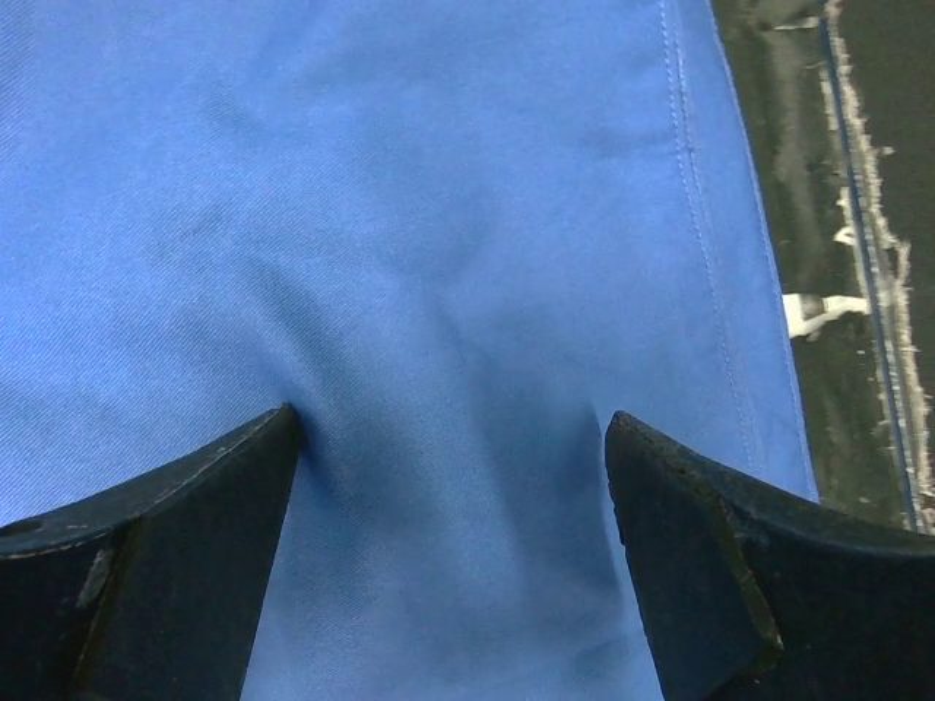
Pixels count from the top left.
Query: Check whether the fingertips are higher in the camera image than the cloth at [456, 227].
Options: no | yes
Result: no
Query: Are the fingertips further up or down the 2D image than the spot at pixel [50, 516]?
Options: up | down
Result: up
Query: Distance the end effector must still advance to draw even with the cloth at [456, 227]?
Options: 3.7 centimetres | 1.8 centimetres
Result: 3.7 centimetres
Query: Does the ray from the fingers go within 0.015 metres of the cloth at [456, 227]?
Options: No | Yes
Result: No
